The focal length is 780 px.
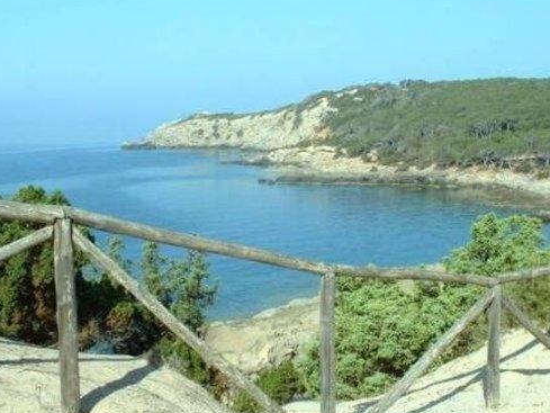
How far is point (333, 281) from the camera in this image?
5.45 meters

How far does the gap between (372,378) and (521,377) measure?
22.6 feet

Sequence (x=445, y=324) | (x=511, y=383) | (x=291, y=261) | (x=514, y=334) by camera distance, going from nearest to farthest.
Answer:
(x=291, y=261) < (x=511, y=383) < (x=514, y=334) < (x=445, y=324)

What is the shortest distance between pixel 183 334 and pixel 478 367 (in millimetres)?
5229

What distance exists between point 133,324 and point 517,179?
68.5 m

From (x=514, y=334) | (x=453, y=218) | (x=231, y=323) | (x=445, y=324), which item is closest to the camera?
(x=514, y=334)

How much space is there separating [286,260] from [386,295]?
12.2m

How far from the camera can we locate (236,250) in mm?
5104

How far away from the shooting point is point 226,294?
126 ft

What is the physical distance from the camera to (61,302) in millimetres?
4578

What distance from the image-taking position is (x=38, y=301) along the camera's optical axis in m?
14.9

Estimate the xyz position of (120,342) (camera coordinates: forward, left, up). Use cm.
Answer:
(1617, 324, -286)

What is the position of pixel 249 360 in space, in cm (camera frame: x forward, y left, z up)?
(2655, 89, -529)

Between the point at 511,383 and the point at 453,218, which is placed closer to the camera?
the point at 511,383

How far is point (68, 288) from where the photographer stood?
15.0 feet

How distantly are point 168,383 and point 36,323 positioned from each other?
9471 millimetres

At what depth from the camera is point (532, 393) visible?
22.6 ft

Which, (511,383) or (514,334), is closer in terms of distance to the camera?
(511,383)

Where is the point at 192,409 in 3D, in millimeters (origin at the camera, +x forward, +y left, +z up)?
(5728, 610, -1505)

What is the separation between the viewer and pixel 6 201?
442cm

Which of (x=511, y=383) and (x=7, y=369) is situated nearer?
(x=7, y=369)

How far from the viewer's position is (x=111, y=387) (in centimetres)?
533

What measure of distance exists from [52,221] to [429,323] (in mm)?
12419
